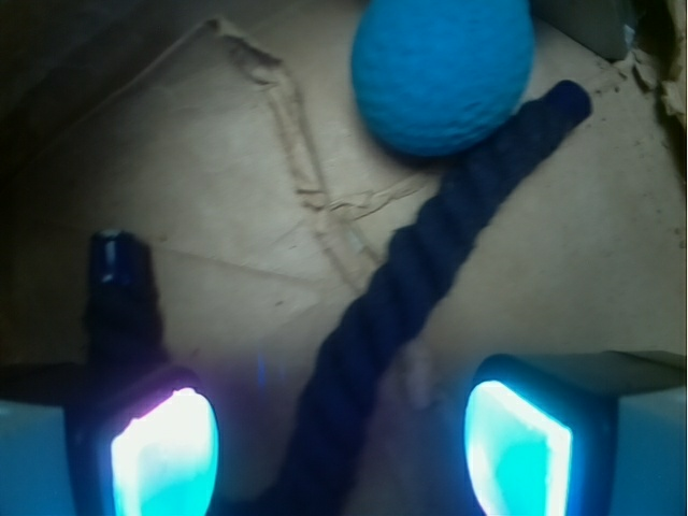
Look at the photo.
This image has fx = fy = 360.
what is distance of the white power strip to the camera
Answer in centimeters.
not in the image
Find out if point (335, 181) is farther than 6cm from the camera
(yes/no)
yes
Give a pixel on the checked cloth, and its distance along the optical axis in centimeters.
can't see any checked cloth
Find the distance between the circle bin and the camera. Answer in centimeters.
not visible
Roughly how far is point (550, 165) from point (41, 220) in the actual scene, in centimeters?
15.7
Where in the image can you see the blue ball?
(443, 67)
